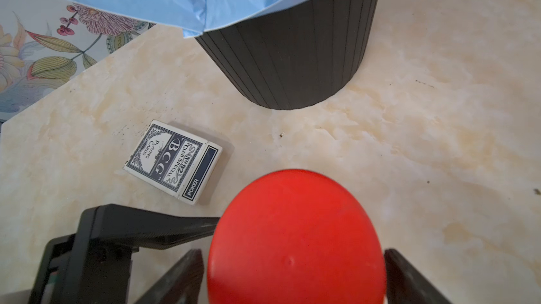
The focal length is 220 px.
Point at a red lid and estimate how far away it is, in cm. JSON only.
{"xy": [297, 274], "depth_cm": 7.4}
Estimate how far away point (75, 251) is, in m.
0.12
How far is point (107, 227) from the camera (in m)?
0.13
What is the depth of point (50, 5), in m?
0.34
